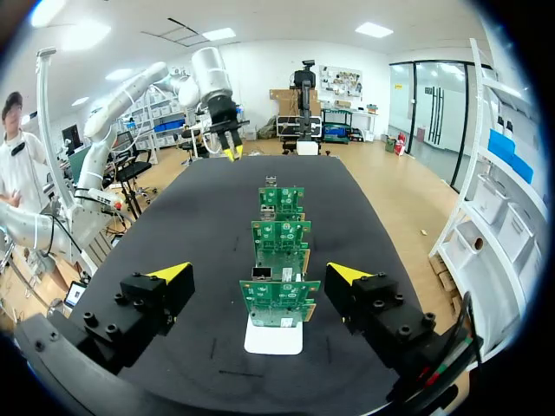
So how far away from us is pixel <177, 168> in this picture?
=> 292 cm
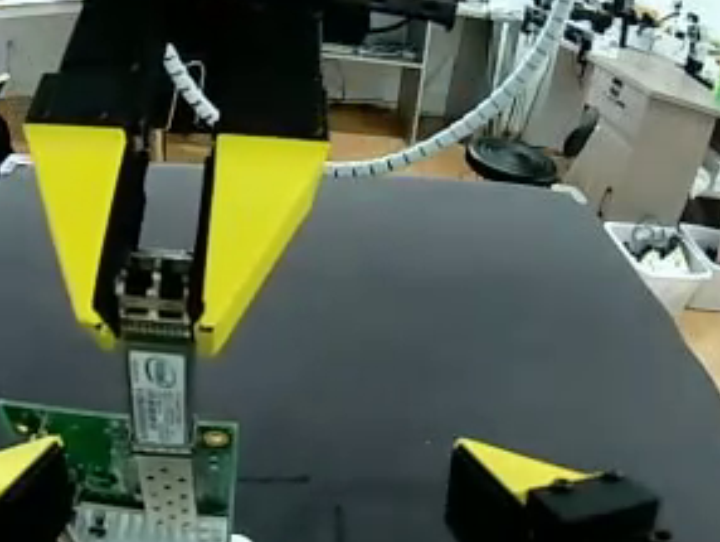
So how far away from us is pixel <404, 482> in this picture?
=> 29 cm
